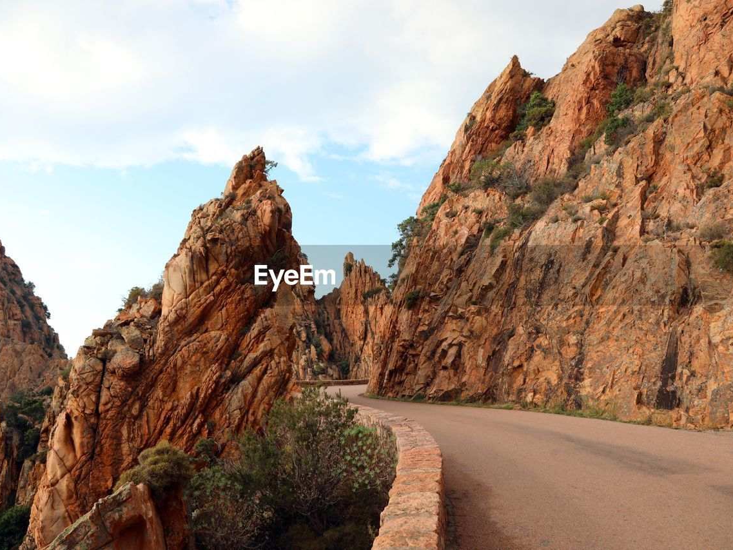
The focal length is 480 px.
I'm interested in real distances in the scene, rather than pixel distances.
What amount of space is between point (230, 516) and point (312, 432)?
2505 mm

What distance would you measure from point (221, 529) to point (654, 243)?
1411cm

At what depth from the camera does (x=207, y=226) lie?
21.6 metres

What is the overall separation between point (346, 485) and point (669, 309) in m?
9.94

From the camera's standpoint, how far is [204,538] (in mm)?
10098

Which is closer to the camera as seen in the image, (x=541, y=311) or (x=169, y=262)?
(x=541, y=311)

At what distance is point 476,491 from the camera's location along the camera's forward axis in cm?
631

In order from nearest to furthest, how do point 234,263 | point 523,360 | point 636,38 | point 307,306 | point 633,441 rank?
point 633,441 < point 523,360 < point 234,263 < point 636,38 < point 307,306

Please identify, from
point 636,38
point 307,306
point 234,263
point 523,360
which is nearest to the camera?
point 523,360

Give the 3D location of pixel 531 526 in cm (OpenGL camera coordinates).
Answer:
(168, -257, -492)

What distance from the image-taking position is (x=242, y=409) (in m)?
18.8

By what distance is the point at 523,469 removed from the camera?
23.8 ft

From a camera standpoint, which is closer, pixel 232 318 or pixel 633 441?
pixel 633 441

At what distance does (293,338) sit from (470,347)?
7.73 metres

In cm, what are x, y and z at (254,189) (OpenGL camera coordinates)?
(-583, 447, -2492)

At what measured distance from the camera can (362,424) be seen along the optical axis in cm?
1066

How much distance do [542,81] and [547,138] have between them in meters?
7.14

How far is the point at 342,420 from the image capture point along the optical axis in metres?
9.73

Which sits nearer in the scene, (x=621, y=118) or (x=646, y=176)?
(x=646, y=176)

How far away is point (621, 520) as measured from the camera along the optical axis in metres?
4.96

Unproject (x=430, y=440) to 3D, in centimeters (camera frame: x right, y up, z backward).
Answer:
(99, -257, -744)

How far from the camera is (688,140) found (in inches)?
655

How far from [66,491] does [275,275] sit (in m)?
11.4
